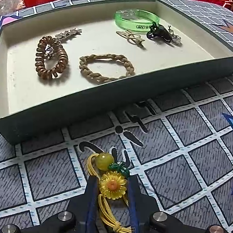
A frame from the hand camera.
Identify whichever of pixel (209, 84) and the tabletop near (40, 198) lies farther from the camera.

Pixel (209, 84)

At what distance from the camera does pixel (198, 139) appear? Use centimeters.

15.6 centimeters

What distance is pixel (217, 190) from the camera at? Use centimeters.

12.6 centimeters

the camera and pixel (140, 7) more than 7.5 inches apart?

Yes

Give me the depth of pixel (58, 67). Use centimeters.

18.7 centimeters

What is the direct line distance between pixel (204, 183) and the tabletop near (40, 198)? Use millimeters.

128 millimeters

